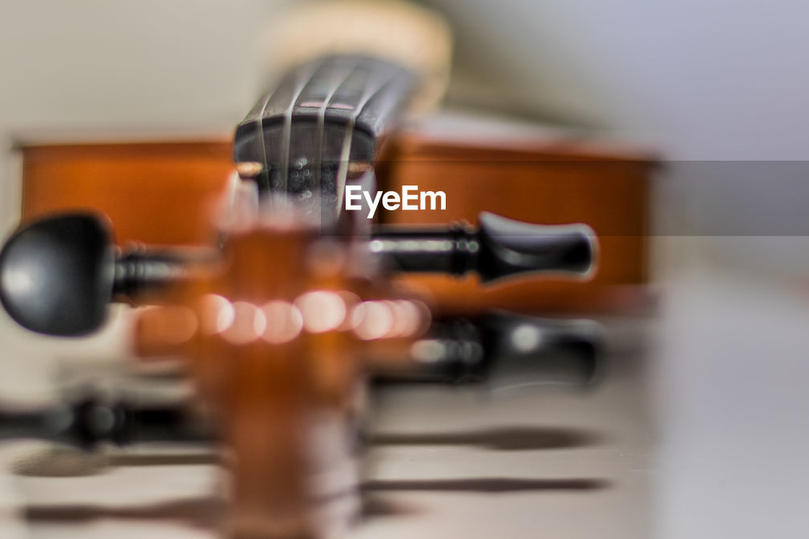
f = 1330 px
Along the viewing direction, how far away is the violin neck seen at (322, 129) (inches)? From the lens, the violin neck seen at (322, 129) is about 11.2in away.
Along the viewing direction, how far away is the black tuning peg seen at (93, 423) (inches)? From the lens, the black tuning peg seen at (93, 423) is about 10.1in away.
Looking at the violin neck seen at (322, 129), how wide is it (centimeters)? Edge to edge, the violin neck seen at (322, 129) spans 2.8cm.
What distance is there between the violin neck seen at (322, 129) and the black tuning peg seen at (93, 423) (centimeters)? The actual distance between the violin neck seen at (322, 129) and the black tuning peg seen at (93, 423) is close to 7.7cm.
